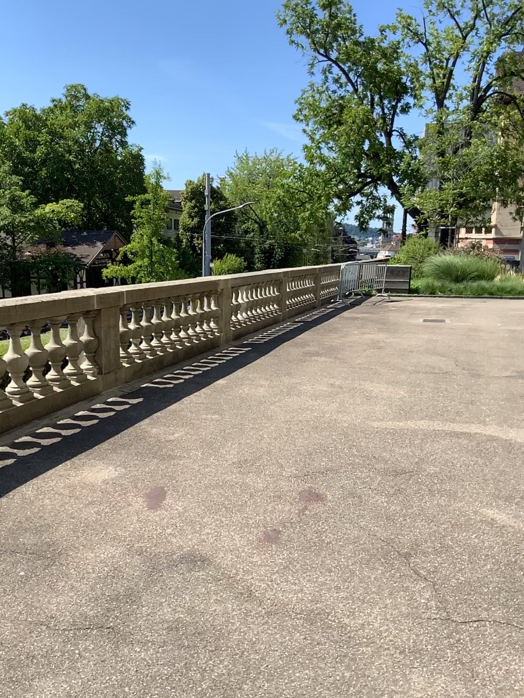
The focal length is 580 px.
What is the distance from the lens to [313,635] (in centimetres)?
227

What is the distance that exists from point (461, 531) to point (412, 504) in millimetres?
384

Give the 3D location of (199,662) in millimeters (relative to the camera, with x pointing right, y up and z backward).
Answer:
(-226, -1176, -2125)

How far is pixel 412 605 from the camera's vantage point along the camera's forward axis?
2.45m

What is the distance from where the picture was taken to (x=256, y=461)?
4.21 m

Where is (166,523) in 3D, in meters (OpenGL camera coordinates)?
(-0.52, -1.01, -3.21)

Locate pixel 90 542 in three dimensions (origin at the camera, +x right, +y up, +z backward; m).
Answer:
(-0.89, -1.05, -3.03)

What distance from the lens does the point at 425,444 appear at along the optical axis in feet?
14.5

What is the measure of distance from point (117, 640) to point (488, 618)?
1.49 meters

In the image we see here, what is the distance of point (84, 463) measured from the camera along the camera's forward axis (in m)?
4.18

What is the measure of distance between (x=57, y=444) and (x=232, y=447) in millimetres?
1376

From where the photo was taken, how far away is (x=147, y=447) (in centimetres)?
453

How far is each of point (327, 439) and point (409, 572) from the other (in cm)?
199

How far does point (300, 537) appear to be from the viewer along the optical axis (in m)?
3.05

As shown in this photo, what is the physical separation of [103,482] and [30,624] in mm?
1467

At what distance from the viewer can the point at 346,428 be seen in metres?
4.91

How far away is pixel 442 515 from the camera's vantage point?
130 inches

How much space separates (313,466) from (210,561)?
1422mm
